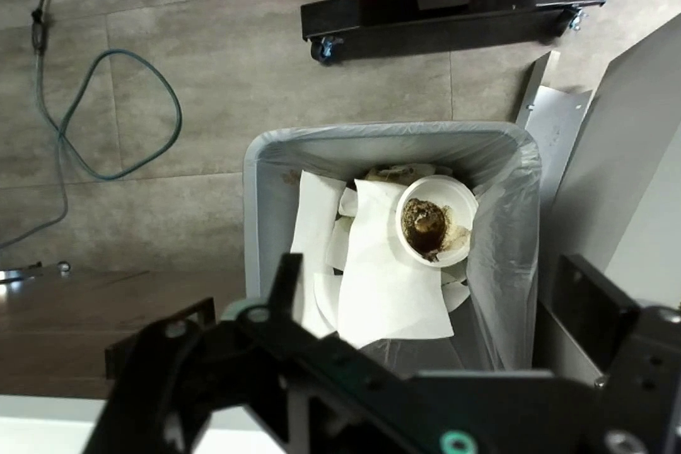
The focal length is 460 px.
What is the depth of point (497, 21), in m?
1.041
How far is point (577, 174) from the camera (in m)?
0.802
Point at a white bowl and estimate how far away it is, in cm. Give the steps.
Location: (439, 190)
Edges: (425, 264), (443, 175)
Apparent size = √((443 − 425)² + (264 − 175)²) = 91 px
True size ≈ 15.3 cm
Distance = focal length × true size / apparent size = 460 × 15.3 / 91 = 77.3 cm
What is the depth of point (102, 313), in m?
0.788
